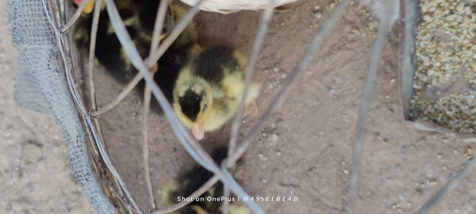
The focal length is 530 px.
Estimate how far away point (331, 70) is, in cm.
46.4
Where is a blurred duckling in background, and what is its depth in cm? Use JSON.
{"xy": [212, 90], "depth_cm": 43.1}
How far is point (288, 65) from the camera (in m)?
0.473
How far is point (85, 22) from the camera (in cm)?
45.1
